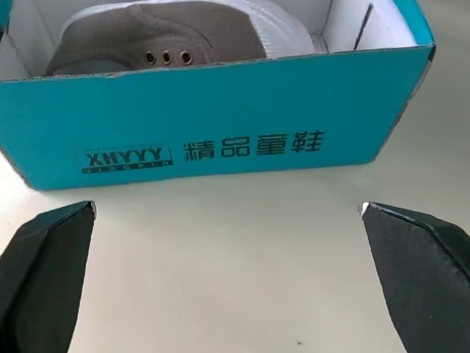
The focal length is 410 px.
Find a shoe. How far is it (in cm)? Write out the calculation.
Location: (224, 26)
Endpoints: (60, 42), (296, 18)
Size in the image = √((296 - 60)² + (42 - 18)²) = 237 px
Physical size ≈ 14.4 cm
Depth = focal length · physical size / size in the image = 410 · 14.4 / 237 = 24.9 cm
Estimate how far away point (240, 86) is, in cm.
17.6
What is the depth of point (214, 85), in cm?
17.5
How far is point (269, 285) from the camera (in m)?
0.202
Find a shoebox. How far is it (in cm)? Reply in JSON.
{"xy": [326, 107], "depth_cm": 19.1}
